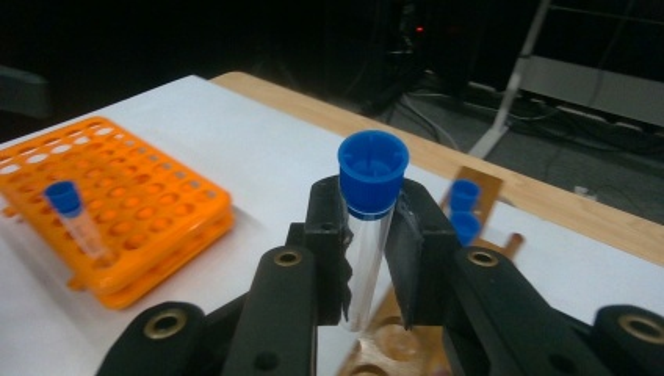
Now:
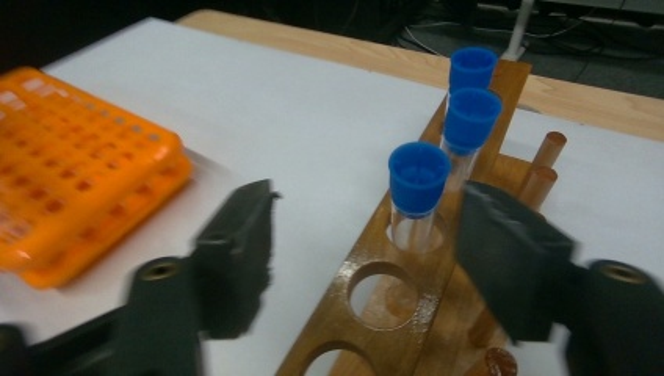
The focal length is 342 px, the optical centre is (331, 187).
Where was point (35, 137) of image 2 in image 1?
[109, 179]
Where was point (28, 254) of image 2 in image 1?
[114, 280]
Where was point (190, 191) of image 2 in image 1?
[228, 238]
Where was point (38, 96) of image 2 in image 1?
[108, 141]
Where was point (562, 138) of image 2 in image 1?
[521, 238]
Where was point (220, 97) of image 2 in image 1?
[252, 158]
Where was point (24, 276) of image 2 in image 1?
[102, 297]
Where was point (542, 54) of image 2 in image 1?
[523, 134]
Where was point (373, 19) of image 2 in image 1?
[375, 84]
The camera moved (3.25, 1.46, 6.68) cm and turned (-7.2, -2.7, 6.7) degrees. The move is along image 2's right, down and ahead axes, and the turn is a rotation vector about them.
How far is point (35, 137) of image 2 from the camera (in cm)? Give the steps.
Match in image 1: (109, 179)
Lens distortion: small
Without the rotation = (109, 179) rotated by (7.2, 2.7, -6.7) degrees = (128, 161)
Disparity in x = 128 - 35 = 93 px
Pixels from centre = 128 - 331 = -203 px
Depth = (focal length * move right - pixels from centre * move ahead) / disparity = (342 * 3.25 - (-203) * 6.68) / 93 = (1111.5 - (-1356.04)) / 93 = 2467.54 / 93 = 26.5 cm
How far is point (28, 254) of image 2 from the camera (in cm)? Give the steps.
Match in image 1: (114, 280)
Lens distortion: small
Without the rotation = (114, 280) rotated by (7.2, 2.7, -6.7) degrees = (151, 256)
Disparity in x = 151 - 28 = 123 px
Pixels from centre = 151 - 331 = -180 px
Depth = (focal length * move right - pixels from centre * move ahead) / disparity = (342 * 3.25 - (-180) * 6.68) / 123 = (1111.5 - (-1202.4)) / 123 = 2313.9 / 123 = 18.8 cm
